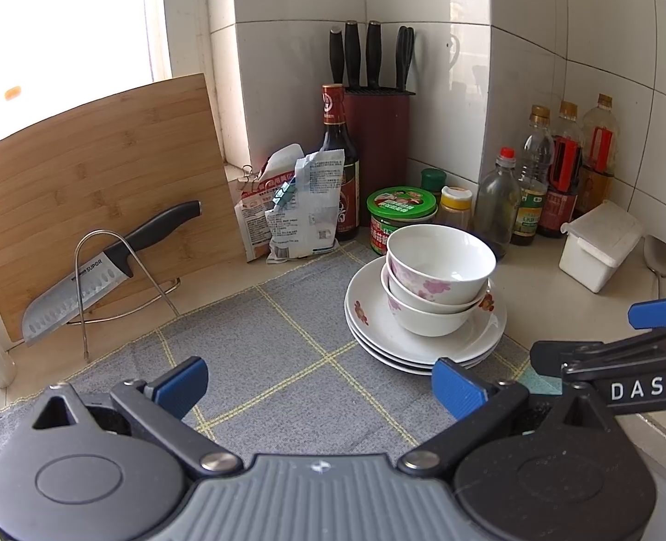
> If I'm looking through this camera, how far away is the point at (93, 75)?
A) 66.2 centimetres
B) 42.0 centimetres
B)
> If I'm looking through this camera, how far away is the point at (317, 412)?
A) 135.9 centimetres
B) 30.6 centimetres
C) 64.5 centimetres
D) 14.6 centimetres
B)
> If I'm looking through this camera, how far away is the point at (93, 50)?
A) 9.2 centimetres
B) 24.3 centimetres
C) 15.0 centimetres
D) 39.5 centimetres
D)
> If I'm looking through this camera, how far away is the point at (81, 133)?
A) 102.3 centimetres
B) 16.8 centimetres
C) 56.1 centimetres
D) 30.7 centimetres
D)
> If I'm looking through this camera, how far away is the point at (296, 408)?
A) 95.0 centimetres
B) 31.1 centimetres
C) 165.9 centimetres
D) 54.4 centimetres
B)
> If I'm looking through this camera, how far away is the point at (438, 27)?
A) 26.2 centimetres
B) 64.2 centimetres
C) 41.0 centimetres
D) 100.5 centimetres
C)
> What's the distance to the point at (268, 50) from the camera position?
A) 43.7 centimetres
B) 16.6 centimetres
C) 70.8 centimetres
D) 27.0 centimetres
A)
